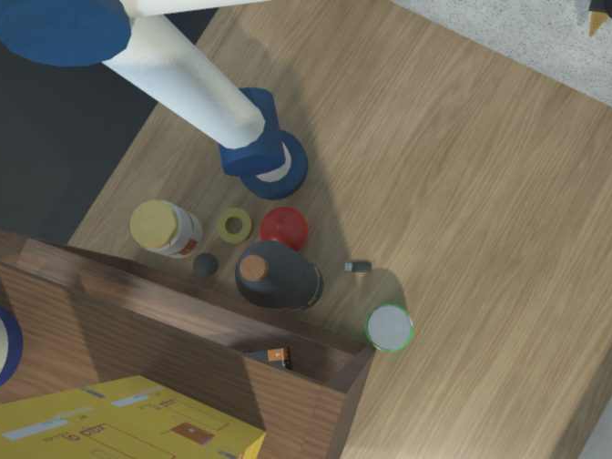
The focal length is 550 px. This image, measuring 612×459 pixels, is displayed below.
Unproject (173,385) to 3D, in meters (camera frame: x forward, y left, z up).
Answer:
(0.355, 0.084, -0.099)

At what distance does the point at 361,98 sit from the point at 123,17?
0.621 m

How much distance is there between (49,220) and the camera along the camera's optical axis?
70.58 inches

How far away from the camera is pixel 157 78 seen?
0.540 m

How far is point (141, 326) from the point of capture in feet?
1.195

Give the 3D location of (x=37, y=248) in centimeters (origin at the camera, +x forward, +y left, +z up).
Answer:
(70.3, 33.5, -2.3)

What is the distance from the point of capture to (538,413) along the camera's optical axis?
0.857 metres

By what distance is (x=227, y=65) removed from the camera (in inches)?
40.85

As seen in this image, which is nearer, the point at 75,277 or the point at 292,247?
the point at 75,277

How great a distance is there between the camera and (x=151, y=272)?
38.54 inches

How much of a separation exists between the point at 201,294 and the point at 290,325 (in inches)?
6.43

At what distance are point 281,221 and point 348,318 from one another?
0.649 ft

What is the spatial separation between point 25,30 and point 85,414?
292mm

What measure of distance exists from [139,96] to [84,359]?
5.207 feet

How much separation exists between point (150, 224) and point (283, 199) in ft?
0.760

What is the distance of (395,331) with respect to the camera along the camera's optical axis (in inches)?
31.64

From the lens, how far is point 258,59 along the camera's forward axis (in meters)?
1.029

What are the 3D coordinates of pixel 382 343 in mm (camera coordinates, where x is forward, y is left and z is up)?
(804, -111, -166)

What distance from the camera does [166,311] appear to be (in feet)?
2.176
